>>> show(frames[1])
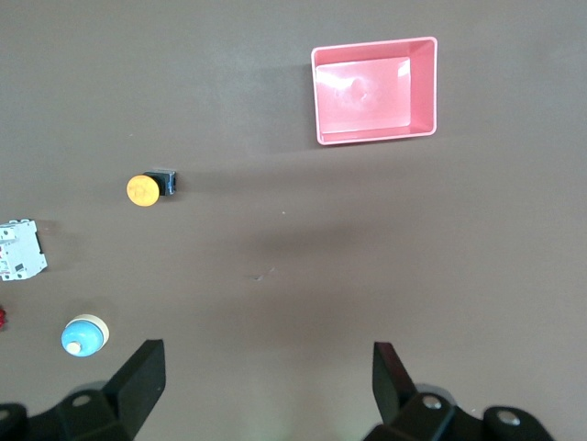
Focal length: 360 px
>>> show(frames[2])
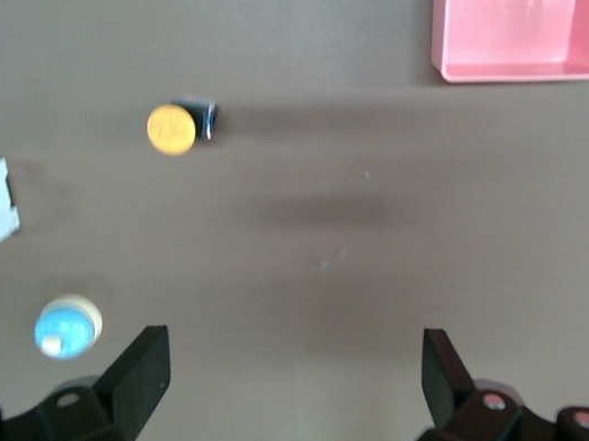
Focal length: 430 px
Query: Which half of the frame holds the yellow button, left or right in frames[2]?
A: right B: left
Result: B
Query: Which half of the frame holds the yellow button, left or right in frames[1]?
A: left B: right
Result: A
